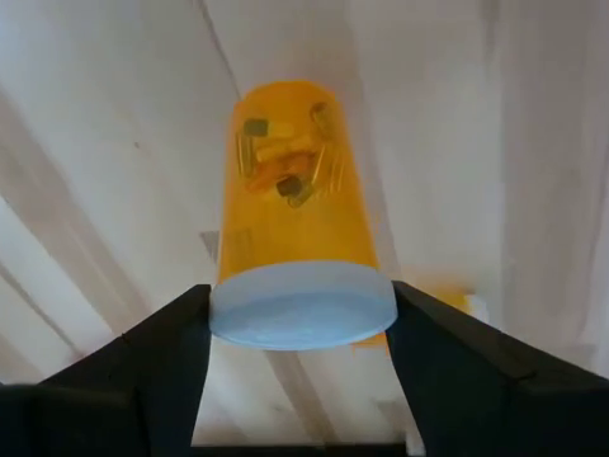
Does the hand's line of travel pass the large orange bottle @ x=294, y=178 at a distance of 0.6 inches or less? (yes/no)
No.

